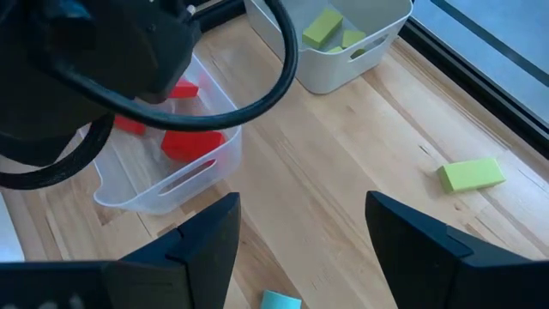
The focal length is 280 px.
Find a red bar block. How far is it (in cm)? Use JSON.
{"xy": [185, 145], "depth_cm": 29.6}
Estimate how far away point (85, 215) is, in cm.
29.5
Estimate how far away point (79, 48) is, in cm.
9.9
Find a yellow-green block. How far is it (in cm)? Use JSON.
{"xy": [469, 175], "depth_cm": 29.8}
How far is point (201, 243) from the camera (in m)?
0.068
